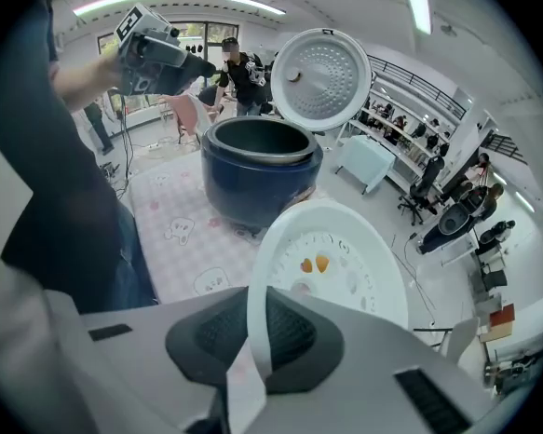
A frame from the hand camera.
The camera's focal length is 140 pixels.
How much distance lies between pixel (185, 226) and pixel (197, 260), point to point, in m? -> Roughly 0.11m.
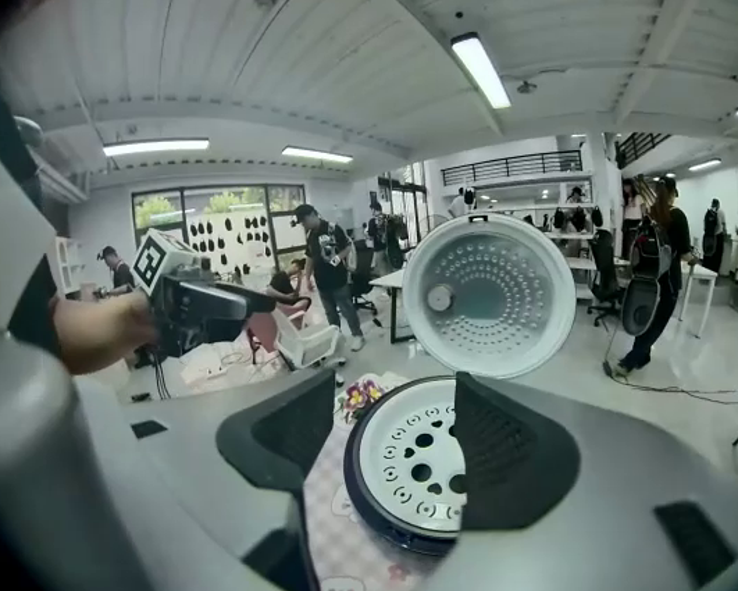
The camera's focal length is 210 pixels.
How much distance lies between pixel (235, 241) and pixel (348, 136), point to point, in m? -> Roughly 2.93m.
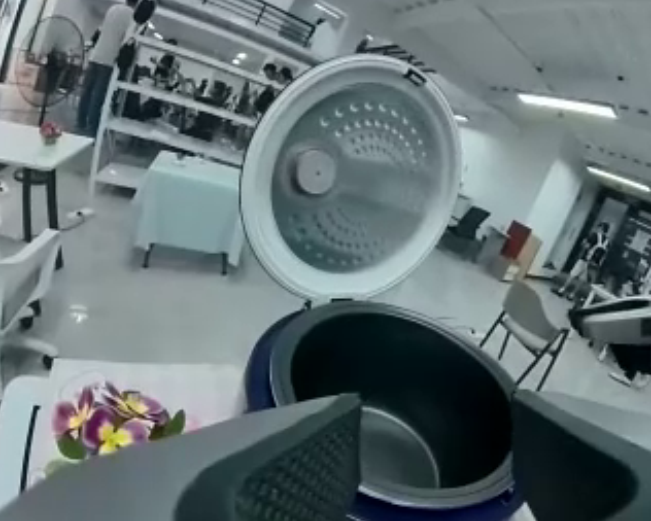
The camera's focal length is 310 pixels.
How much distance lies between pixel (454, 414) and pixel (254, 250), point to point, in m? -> Roughly 0.29m.
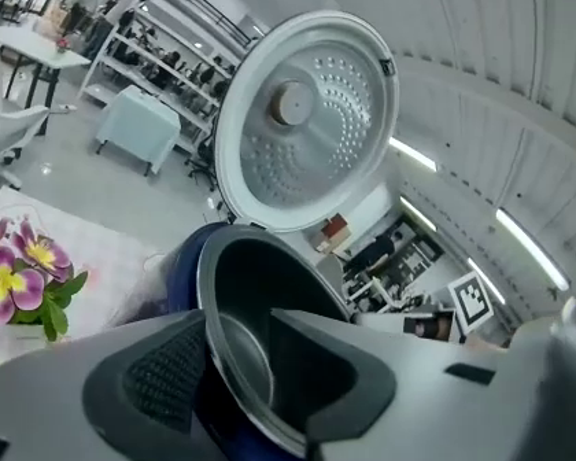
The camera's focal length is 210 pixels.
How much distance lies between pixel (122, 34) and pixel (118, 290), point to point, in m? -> Roughly 3.38m.
